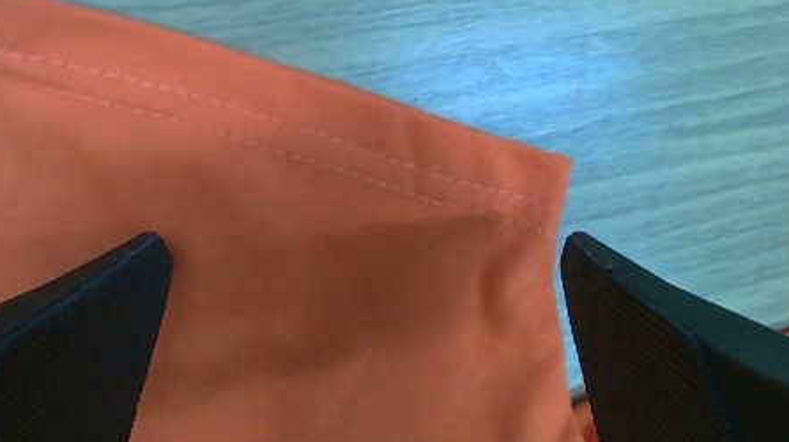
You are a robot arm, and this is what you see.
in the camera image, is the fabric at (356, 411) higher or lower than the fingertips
Lower.

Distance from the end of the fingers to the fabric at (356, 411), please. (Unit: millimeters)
45 millimeters.

